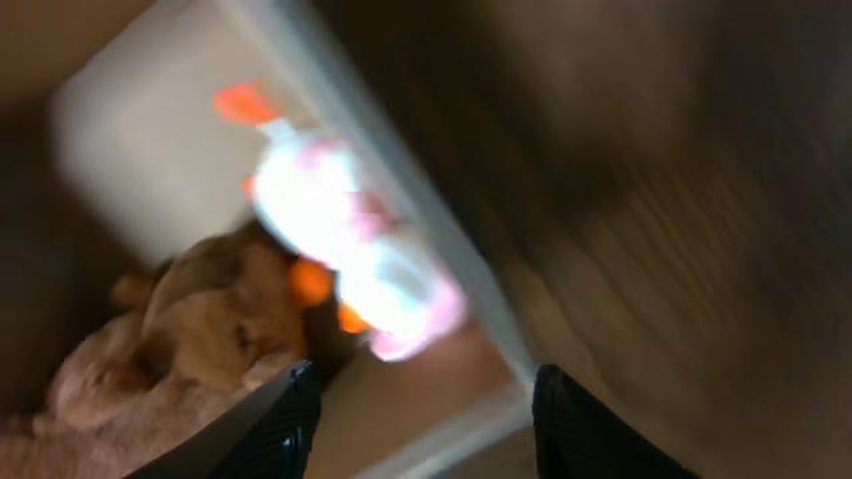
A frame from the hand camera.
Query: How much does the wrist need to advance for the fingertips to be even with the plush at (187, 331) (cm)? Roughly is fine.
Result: 6
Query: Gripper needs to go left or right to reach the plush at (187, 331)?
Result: left
